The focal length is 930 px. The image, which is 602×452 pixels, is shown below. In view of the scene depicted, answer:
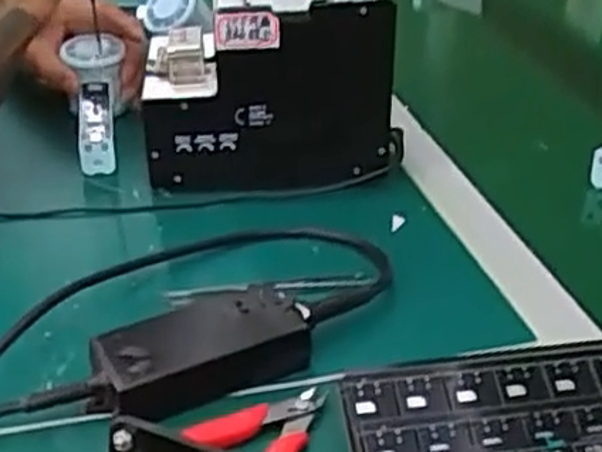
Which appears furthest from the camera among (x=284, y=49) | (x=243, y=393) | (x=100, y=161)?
(x=100, y=161)

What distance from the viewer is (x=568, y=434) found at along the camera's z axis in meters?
0.430

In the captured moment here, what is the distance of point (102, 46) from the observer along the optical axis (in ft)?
2.595

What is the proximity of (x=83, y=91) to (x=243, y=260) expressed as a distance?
26.0cm

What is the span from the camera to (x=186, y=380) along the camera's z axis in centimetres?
49.8

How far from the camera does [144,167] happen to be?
28.86 inches

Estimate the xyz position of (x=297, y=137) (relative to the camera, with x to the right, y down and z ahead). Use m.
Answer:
(-0.003, -0.066, 0.688)

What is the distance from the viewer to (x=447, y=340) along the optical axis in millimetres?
584

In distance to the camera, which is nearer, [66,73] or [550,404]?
[550,404]

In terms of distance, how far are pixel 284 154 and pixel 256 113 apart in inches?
1.70

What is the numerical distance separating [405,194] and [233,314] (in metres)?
0.221

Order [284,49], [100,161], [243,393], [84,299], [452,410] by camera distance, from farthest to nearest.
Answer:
[100,161] > [284,49] > [84,299] > [243,393] > [452,410]

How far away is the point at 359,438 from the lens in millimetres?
426

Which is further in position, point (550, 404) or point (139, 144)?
point (139, 144)

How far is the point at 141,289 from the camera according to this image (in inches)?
23.07

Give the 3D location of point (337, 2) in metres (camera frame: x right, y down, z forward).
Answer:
(0.025, -0.153, 0.636)

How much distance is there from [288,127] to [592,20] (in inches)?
38.79

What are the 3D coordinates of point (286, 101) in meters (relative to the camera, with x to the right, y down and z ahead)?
(-0.011, -0.090, 0.672)

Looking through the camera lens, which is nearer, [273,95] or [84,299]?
[84,299]

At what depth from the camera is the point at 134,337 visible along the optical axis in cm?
50.7

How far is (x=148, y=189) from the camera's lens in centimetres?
70.7

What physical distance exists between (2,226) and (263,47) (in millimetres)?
234

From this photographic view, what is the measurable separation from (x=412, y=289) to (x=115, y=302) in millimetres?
192
